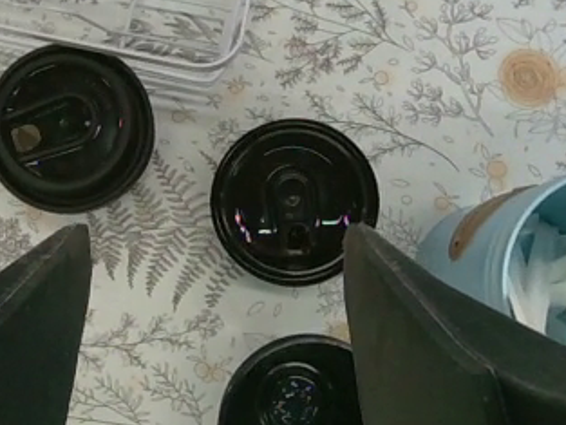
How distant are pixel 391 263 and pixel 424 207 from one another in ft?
1.148

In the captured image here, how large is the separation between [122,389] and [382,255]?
0.352 meters

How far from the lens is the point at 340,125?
464mm

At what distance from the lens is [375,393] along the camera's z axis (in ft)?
0.403

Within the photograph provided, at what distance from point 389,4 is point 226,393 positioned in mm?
279

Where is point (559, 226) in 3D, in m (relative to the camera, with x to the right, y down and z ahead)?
(0.146, 0.007, 0.392)

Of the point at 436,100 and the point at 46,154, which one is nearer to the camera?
the point at 46,154

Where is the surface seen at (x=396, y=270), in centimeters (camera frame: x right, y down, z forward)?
(1.8, 0.9, 11.7)

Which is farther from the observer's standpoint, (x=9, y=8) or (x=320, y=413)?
(x=9, y=8)

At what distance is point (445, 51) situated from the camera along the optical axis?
47.4 cm

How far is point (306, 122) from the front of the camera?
1.251 ft

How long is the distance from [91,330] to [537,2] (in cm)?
36.3

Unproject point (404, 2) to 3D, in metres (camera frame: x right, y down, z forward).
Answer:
(0.081, -0.141, 0.475)

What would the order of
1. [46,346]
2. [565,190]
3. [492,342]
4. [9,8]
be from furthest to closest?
[9,8]
[565,190]
[46,346]
[492,342]

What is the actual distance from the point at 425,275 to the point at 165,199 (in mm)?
351

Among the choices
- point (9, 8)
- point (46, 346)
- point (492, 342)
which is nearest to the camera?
point (492, 342)

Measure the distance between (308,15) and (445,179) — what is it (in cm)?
14.0

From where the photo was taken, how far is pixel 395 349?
0.108 m

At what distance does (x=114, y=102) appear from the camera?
1.152ft

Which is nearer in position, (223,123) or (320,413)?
(320,413)

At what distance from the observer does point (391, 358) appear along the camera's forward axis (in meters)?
0.110

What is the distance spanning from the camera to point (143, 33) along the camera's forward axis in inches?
18.19

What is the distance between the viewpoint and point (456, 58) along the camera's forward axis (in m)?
0.474
